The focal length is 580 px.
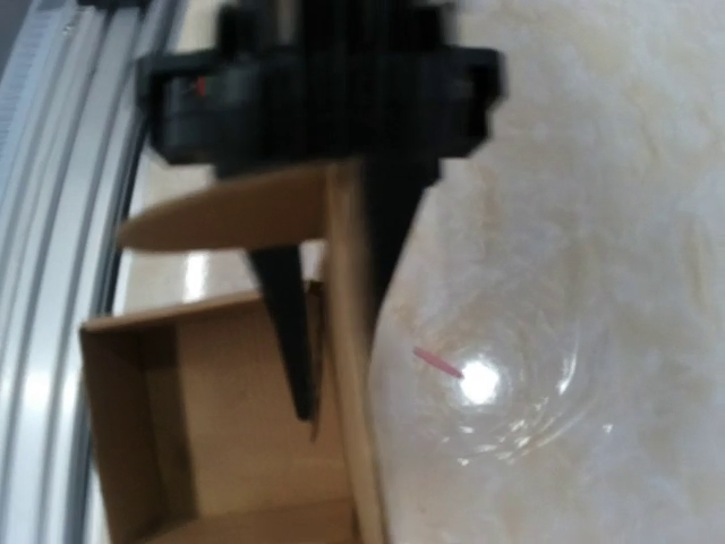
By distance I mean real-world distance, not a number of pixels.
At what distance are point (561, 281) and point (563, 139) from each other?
10.7cm

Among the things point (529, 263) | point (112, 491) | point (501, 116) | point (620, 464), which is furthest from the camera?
point (501, 116)

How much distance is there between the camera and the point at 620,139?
390 mm

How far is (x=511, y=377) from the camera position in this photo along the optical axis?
33.5 centimetres

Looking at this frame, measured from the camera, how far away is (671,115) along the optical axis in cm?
39.7

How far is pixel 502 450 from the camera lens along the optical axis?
0.321 metres

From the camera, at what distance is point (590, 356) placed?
33.8 cm

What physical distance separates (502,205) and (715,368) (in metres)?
0.175

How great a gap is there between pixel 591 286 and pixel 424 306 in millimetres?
109

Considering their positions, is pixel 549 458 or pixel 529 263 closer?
pixel 549 458

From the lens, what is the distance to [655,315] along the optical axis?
13.57 inches

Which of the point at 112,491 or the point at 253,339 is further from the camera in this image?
the point at 253,339

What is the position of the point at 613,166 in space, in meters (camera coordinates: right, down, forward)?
(0.180, -0.075, 0.383)

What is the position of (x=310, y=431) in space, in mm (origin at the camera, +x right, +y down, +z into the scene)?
(-23, 78, 277)

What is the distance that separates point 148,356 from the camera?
0.288 m

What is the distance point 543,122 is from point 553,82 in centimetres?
4.0

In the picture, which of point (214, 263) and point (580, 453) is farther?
point (214, 263)

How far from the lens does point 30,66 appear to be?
42.9 centimetres

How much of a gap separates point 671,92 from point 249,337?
36.3cm

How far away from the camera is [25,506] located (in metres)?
0.314

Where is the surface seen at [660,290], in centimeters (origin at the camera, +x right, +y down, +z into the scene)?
(19.8, 1.2, 35.0)

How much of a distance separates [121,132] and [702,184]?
425mm

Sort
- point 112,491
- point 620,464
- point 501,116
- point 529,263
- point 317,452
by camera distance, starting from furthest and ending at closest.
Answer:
1. point 501,116
2. point 529,263
3. point 620,464
4. point 317,452
5. point 112,491
